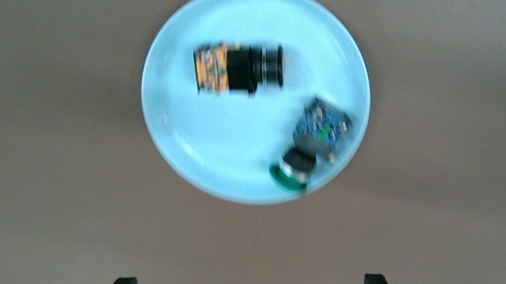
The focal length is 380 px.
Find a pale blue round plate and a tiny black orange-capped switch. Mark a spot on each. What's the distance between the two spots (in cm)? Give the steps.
Pale blue round plate: at (182, 136), depth ~ 34.2 cm
Tiny black orange-capped switch: at (238, 69), depth ~ 28.7 cm
Offset in the image plane ~ 7.5 cm
Depth offset = 34.2 - 28.7 = 5.5 cm
Straight-line distance = sqrt(offset in the image plane**2 + depth offset**2) = sqrt(7.5**2 + 5.5**2) = 9.3 cm
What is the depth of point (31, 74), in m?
0.322
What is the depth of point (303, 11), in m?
0.296
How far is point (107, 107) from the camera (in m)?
0.334
